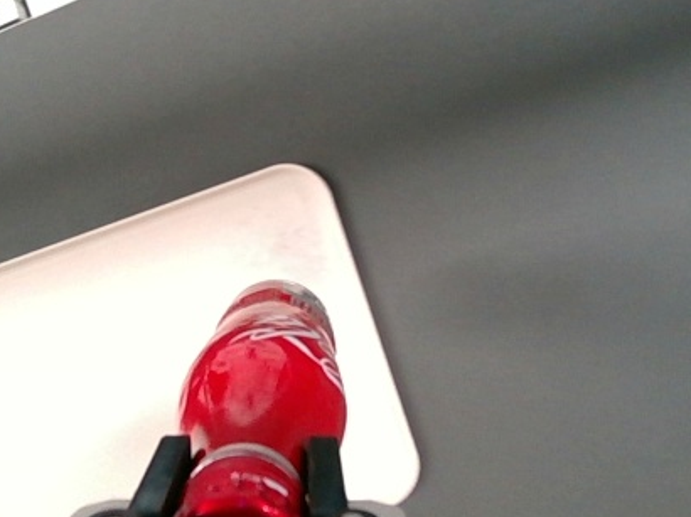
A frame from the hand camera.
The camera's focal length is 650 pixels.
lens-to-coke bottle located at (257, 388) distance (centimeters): 15
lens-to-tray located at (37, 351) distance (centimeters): 48
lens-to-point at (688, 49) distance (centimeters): 45
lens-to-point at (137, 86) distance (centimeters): 47
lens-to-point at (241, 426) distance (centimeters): 14
